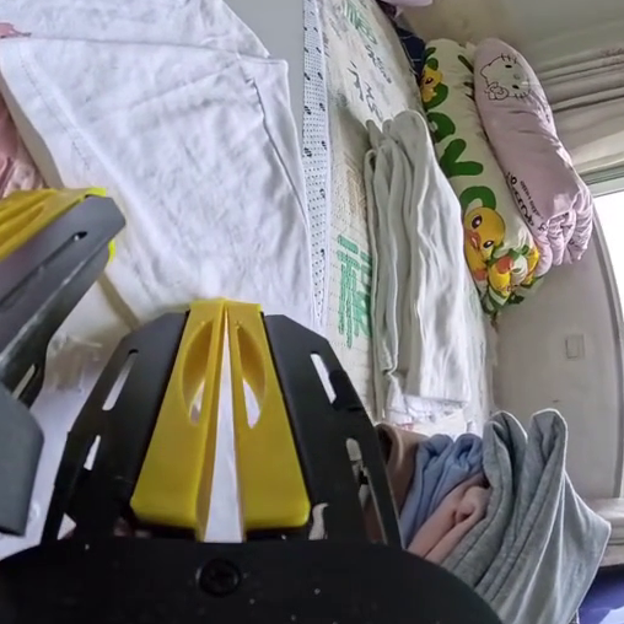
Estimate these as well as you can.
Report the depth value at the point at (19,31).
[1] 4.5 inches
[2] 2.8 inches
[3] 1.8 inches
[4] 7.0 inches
[1] 4.5 inches

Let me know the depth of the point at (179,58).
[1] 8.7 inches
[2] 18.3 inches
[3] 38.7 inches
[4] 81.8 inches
[1] 8.7 inches

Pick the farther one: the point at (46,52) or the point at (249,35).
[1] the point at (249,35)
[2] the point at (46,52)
[1] the point at (249,35)

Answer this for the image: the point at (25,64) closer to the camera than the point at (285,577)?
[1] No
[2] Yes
[1] No

